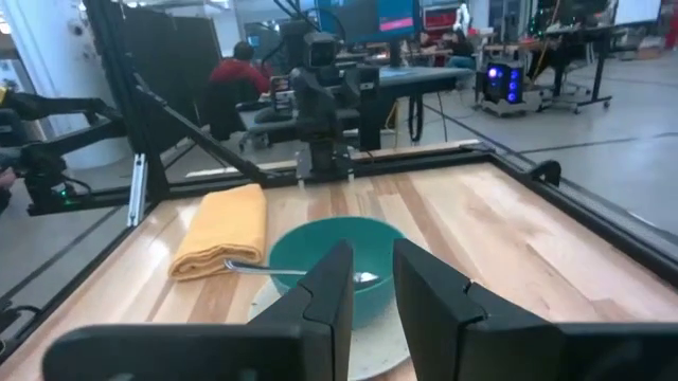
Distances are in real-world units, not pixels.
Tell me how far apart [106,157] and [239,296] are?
3.857 metres

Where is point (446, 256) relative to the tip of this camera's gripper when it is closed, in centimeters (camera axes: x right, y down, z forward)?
(13.1, 6.6, 34.9)

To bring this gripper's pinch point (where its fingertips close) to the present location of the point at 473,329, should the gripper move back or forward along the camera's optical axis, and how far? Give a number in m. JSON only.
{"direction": "back", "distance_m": 0.054}

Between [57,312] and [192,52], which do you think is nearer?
[57,312]

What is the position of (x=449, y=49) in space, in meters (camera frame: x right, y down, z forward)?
(1.490, -1.955, 4.659)

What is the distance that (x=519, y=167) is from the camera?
672 mm

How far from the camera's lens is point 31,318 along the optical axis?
0.415 meters

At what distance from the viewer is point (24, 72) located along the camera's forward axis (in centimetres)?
316.9

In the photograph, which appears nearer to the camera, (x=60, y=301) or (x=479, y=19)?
(x=60, y=301)

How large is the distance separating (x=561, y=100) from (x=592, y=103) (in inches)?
13.06

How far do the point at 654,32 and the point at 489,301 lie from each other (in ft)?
22.871

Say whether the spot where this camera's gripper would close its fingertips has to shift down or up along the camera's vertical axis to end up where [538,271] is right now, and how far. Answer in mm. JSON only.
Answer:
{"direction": "down", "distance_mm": 76}

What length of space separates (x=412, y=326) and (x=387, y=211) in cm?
51.6

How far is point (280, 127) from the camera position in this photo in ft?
3.384

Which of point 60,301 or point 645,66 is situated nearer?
point 60,301

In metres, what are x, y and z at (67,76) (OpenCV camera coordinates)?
(-2.619, -1.117, 3.271)

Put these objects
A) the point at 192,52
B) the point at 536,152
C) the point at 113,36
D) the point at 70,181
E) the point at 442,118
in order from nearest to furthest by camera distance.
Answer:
the point at 113,36 → the point at 70,181 → the point at 536,152 → the point at 192,52 → the point at 442,118

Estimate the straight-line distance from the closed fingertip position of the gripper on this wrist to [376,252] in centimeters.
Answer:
31.1

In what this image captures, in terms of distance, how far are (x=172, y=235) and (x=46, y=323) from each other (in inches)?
8.18

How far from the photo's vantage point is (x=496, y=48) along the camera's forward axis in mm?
4479

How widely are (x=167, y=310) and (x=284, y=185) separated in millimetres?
378

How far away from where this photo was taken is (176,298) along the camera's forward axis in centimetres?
43.0

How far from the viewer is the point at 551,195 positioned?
22.24 inches

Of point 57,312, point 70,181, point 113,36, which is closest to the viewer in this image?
point 57,312

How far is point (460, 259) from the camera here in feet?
1.477

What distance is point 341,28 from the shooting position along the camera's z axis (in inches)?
49.54

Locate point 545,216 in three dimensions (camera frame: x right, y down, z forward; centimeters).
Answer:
(31.5, 3.6, 52.5)
